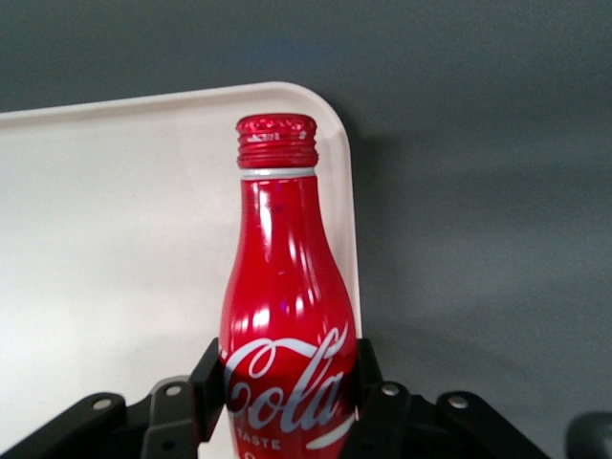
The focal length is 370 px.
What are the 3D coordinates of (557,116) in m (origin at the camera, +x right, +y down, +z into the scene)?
(0.116, -0.053, 0.171)

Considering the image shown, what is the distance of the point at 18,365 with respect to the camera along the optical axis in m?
0.214

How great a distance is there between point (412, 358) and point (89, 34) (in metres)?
0.238

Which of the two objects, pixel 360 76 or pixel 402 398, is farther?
pixel 360 76

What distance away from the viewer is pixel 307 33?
179 mm

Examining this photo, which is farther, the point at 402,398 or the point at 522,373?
the point at 522,373

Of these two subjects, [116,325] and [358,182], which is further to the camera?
[116,325]

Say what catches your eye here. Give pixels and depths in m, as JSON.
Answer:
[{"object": "bottle", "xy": [286, 306], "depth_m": 0.113}]

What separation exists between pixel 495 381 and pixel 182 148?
0.658 feet

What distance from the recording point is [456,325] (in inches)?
7.33

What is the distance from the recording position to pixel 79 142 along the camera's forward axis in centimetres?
19.6

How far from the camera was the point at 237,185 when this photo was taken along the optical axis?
7.46 inches

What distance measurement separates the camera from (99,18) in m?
0.189

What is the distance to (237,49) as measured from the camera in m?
0.183

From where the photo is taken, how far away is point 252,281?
117 millimetres

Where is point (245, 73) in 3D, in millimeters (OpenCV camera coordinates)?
(-33, -79, 184)

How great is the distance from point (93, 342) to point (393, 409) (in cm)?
18.4

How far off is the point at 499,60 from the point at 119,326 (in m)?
0.239
